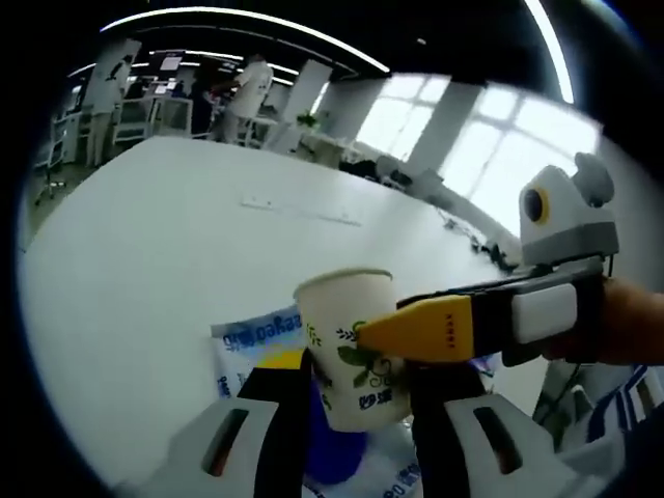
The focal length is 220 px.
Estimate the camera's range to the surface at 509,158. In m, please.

1.86 m

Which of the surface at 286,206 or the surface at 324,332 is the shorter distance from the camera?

The surface at 324,332

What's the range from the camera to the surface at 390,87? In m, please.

3.45 m

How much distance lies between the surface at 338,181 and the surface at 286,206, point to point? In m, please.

0.46 m

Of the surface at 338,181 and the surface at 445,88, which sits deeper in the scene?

The surface at 445,88

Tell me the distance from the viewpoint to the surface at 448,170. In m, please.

2.55 m

